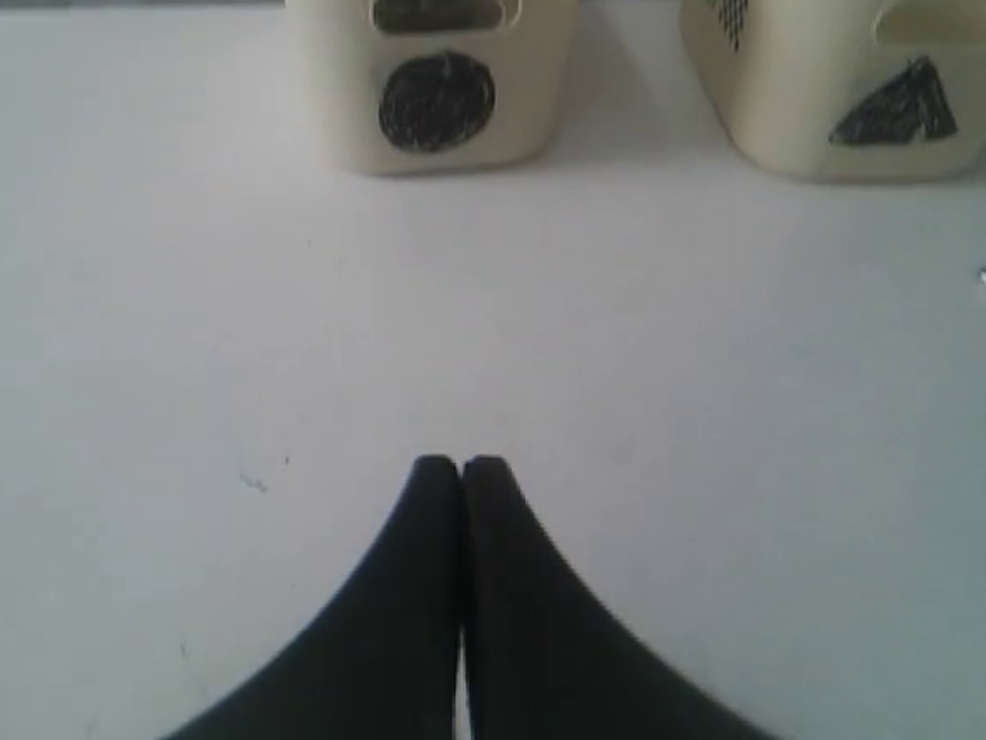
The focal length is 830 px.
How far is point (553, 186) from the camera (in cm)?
51.6
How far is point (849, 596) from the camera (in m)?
0.322
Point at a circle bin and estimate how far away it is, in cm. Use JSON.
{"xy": [436, 29], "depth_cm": 46.4}
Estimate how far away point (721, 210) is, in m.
0.501
